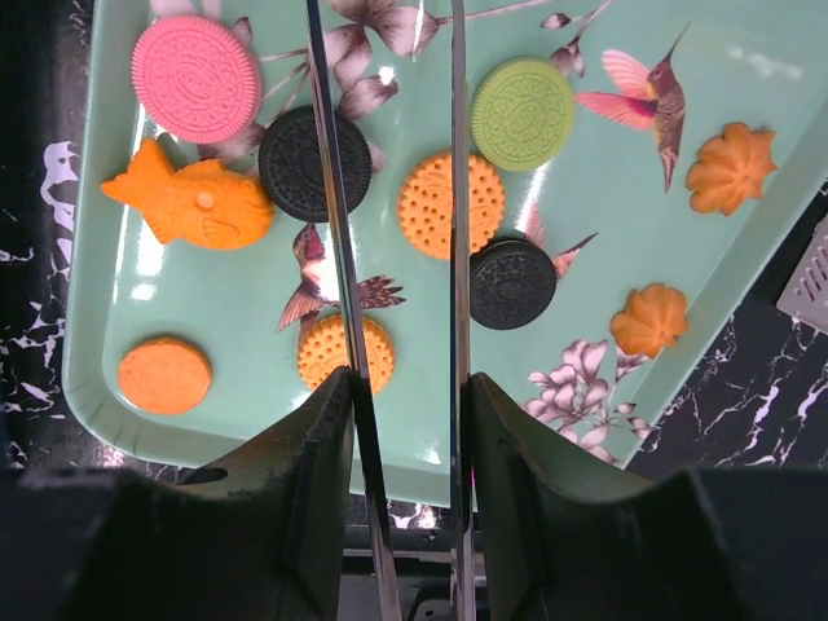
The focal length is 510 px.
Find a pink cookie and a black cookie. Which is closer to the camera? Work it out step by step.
Pink cookie: at (197, 80), depth ~ 18.9 cm
Black cookie: at (512, 277), depth ~ 23.7 cm
Compare the depths: 18.9 < 23.7
Closer to the camera: pink cookie
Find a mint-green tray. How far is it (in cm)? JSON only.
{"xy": [748, 58], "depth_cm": 22.0}
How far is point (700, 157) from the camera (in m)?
0.236
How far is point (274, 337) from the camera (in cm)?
24.9
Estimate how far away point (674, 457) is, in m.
0.345
